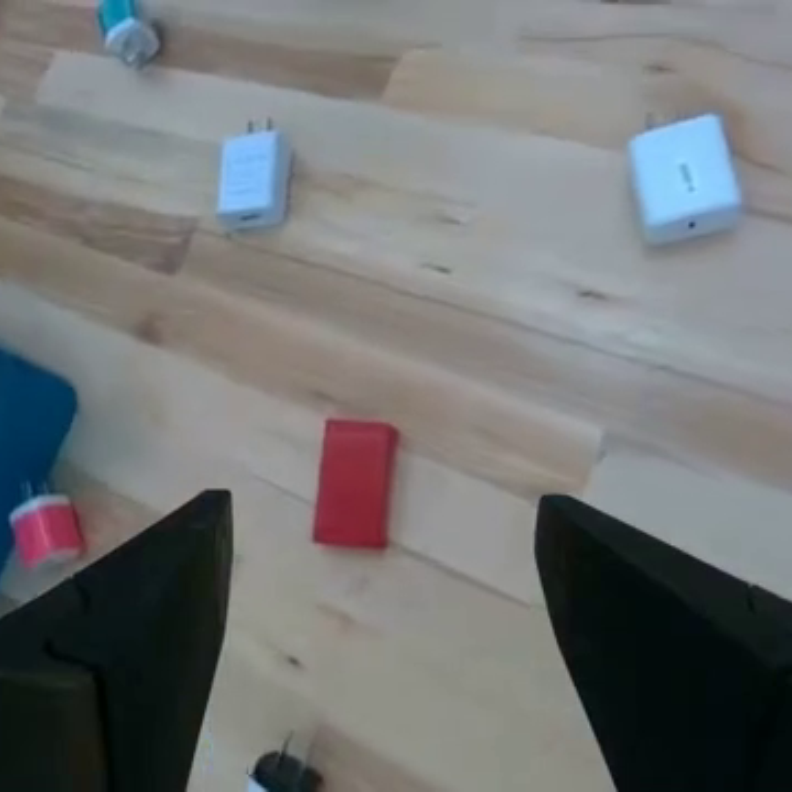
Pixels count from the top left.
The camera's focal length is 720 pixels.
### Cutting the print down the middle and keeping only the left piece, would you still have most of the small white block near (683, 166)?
no

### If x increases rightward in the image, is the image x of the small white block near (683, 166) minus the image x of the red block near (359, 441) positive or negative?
positive

